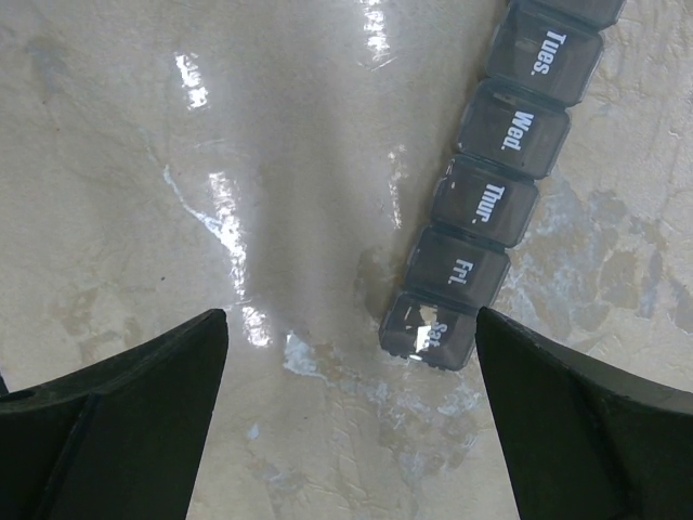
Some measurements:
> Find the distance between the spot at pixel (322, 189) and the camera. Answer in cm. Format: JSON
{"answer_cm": 18.3}
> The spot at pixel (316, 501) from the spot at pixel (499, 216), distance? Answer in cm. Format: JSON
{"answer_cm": 17.2}
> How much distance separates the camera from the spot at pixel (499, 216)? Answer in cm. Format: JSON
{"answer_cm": 16.6}
